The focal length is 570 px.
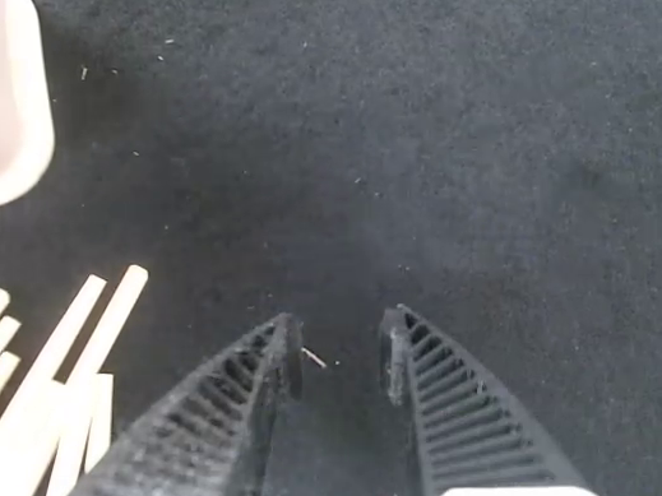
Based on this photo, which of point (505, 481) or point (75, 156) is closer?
point (505, 481)

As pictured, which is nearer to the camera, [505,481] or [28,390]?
[505,481]

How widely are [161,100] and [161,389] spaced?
0.273 ft

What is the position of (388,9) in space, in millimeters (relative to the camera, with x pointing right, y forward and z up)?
(18, 179, 73)

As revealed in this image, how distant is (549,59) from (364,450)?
12.6 centimetres

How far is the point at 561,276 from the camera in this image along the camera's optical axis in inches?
6.17

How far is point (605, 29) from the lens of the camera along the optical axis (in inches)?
6.87

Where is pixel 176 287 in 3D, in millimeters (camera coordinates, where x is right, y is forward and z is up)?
(-42, 160, -11)

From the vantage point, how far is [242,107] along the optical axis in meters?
0.17

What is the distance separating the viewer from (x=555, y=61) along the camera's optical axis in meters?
0.17

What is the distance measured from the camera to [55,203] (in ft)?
0.55

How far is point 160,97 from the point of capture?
0.17m

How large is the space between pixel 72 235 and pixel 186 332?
1.68 inches

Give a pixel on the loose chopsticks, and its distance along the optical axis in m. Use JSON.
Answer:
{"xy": [42, 353], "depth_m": 0.156}

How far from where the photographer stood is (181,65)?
0.579 feet

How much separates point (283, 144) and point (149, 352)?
0.225ft

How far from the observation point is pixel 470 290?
6.17 inches
